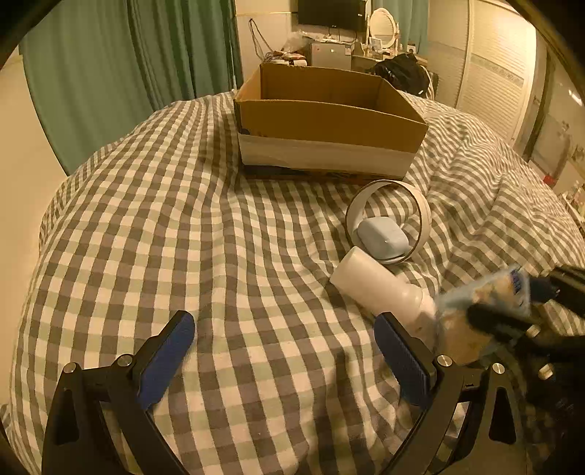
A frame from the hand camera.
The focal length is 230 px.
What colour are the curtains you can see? Green
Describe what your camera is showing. A bed with a patterned cover holds an open box and a few pale objects, with black gripper parts in the foreground and a bedroom behind.
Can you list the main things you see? Bed, open box, white objects, curtains, screen, black grippers
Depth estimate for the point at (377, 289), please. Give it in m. 0.135 meters.
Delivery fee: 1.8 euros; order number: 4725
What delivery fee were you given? 1.8 euros
